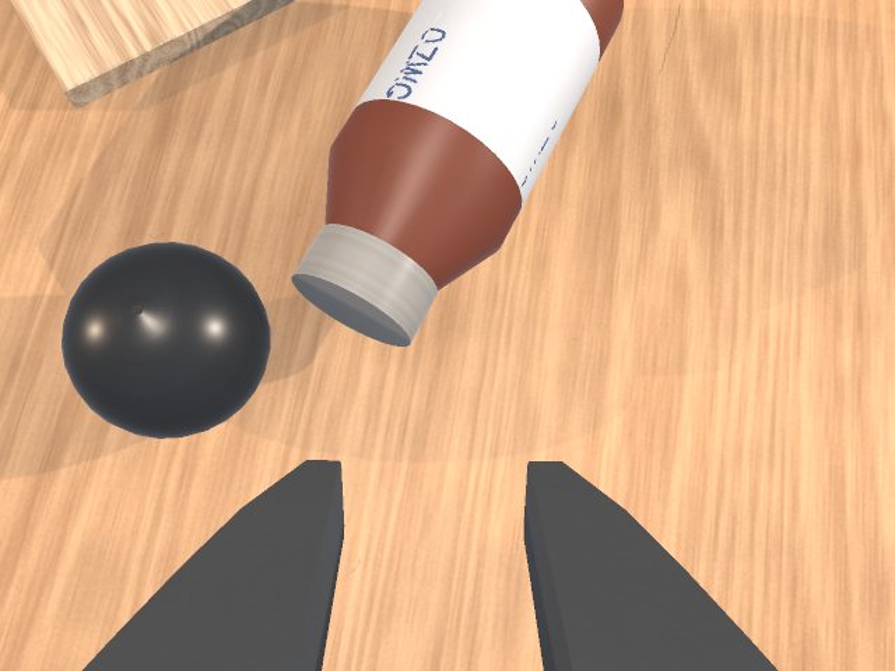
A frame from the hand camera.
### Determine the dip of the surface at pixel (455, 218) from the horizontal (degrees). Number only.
47

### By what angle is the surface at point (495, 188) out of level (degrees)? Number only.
49

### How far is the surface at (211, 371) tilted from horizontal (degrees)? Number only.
50

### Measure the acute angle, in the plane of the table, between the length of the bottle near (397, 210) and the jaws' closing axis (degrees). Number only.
63

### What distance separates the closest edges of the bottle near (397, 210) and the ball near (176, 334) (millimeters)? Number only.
8

